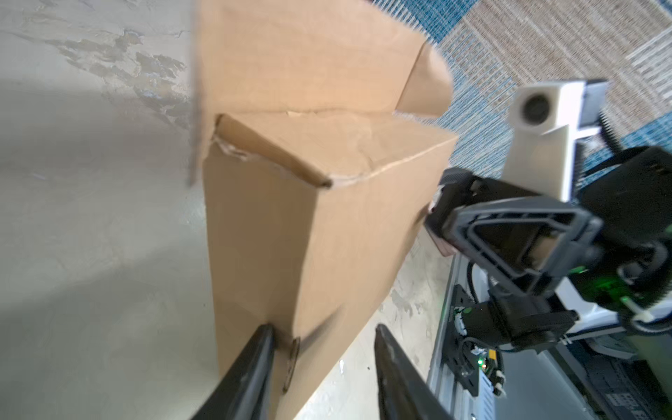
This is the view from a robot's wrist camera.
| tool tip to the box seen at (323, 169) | 68 mm |
